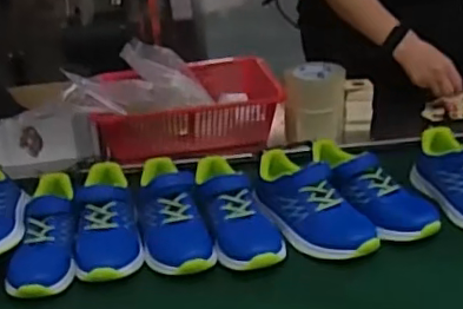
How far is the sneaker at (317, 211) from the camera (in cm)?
96.0
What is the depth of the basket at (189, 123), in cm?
127.0
